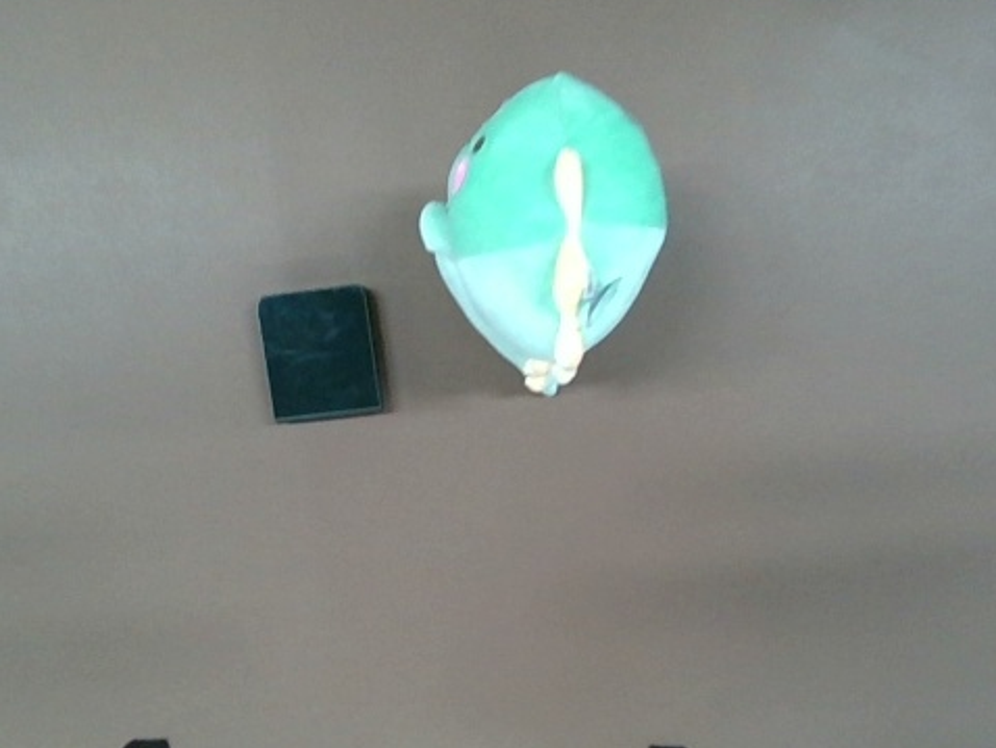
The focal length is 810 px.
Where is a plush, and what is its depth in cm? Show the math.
Position in the image: (544, 234)
Opposite edges: (469, 142), (631, 304)
Span in the image = √((631 - 469)² + (304 - 142)²) = 229 px
Physical span ≈ 10.5 cm
Depth = focal length · physical span / span in the image = 810 · 10.5 / 229 = 37.1 cm
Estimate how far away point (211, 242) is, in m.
0.524
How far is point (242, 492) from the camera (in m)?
0.559
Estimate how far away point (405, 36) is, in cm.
49.8
